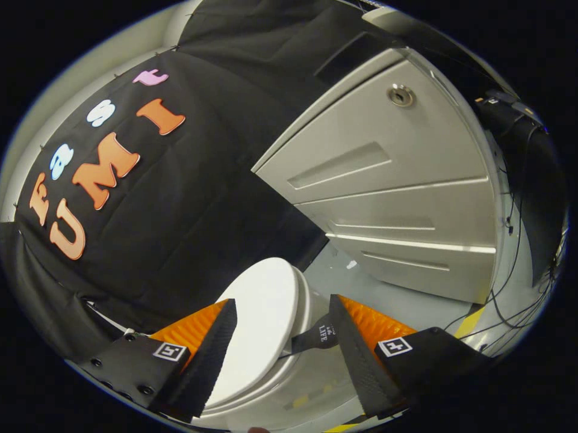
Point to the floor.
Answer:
[397,301]

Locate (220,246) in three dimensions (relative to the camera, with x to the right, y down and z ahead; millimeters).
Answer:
(-375, 188, 1018)

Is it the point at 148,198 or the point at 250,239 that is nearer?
the point at 148,198

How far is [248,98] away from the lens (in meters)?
0.939

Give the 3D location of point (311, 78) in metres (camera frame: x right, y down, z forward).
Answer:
(0.150, -0.989, 0.931)

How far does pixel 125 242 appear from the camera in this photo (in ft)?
2.481

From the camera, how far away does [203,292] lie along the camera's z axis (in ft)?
3.301

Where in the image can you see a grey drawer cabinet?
[403,198]

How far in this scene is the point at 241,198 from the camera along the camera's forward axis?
103.6cm

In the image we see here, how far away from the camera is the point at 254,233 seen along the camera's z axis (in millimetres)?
1101

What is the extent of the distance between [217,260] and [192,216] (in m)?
0.308

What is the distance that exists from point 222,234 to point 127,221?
1.754ft

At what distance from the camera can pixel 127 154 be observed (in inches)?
27.71

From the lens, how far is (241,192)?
1.029 m

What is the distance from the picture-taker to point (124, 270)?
76.8 centimetres

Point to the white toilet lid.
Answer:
(261, 321)

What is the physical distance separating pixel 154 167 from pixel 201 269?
26.63 inches

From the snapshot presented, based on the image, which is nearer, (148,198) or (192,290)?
(148,198)

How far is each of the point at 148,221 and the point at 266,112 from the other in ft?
3.095
